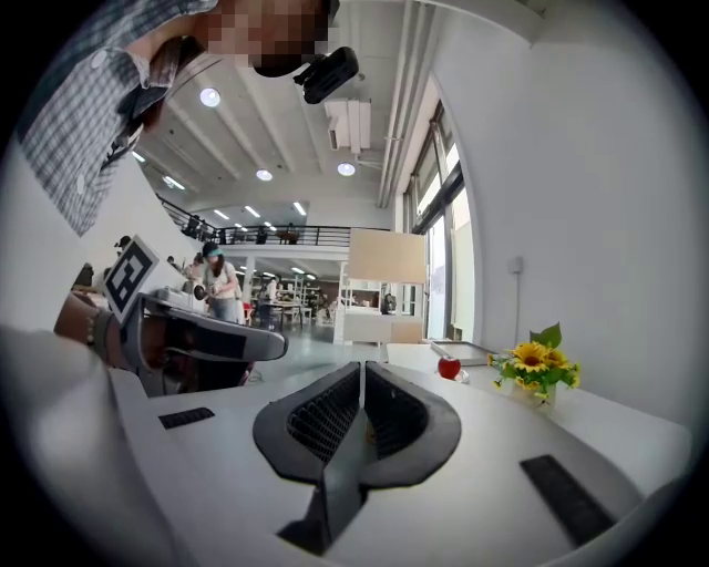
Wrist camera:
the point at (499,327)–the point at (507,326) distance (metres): 0.073
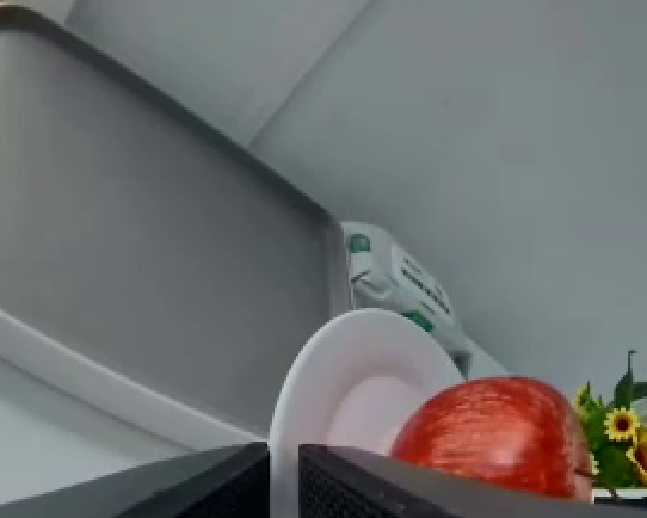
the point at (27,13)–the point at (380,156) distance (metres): 0.449
